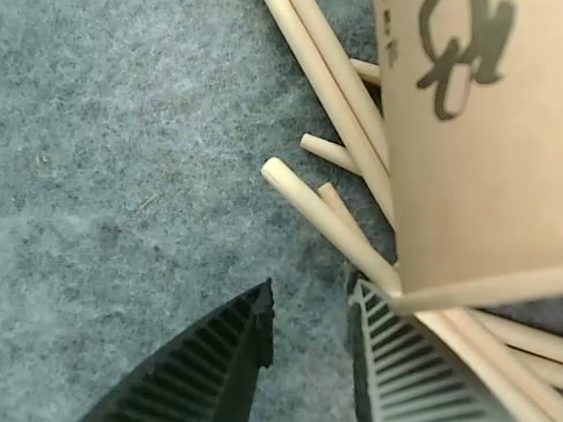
Prompt: Work out how far the grey counter located at (67, 113) is from the paper cup located at (519, 113). Tell me briefly.
Response: 124 mm or so.

Prompt: Would you say the spot at pixel (67, 278) sits under 290 mm away from the camera? Return a boolean.
Response: true

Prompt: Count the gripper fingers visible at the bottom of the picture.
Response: There are two gripper fingers visible.

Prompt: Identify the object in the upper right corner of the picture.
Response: It is a tan, cup-like container with dark markings on it.

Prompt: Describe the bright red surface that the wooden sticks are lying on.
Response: The surface is not bright red; it is a mottled blue-grey.

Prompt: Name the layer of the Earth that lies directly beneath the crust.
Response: The mantle

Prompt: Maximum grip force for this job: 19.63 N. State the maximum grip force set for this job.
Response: 19.63 N

